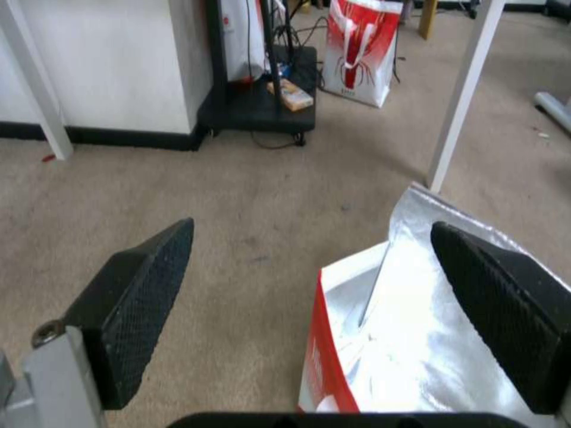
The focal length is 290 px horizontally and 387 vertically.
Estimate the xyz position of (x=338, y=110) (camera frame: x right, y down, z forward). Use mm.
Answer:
(221, -338, 1243)

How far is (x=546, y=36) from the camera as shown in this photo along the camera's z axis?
6.835 feet

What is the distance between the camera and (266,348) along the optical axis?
0.564 metres

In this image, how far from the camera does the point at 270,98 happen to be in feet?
3.643

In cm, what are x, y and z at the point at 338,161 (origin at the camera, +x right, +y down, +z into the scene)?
(17.5, -13.7, 99.8)

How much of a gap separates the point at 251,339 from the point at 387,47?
3.308 feet

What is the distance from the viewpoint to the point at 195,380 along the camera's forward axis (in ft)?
1.701

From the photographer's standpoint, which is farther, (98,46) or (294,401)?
(98,46)

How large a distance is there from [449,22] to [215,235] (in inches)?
96.04

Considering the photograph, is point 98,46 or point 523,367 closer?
point 523,367

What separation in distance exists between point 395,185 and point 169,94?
759mm

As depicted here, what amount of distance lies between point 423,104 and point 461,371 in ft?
3.596

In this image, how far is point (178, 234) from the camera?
0.101m

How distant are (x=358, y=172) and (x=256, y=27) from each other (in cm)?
53.7

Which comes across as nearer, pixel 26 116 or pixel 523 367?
pixel 523 367

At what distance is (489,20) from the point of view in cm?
65.1

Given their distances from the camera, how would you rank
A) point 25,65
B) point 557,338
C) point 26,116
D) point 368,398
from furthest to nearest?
1. point 26,116
2. point 25,65
3. point 368,398
4. point 557,338

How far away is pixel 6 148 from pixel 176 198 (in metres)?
0.692

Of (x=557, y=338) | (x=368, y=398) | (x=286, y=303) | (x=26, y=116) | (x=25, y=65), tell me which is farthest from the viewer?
(x=26, y=116)

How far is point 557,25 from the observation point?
229.3cm

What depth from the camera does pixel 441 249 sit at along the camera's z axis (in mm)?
115

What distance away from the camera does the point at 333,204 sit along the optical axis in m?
0.858

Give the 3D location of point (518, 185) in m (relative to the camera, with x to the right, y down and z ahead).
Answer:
(0.758, -0.073, 0.938)
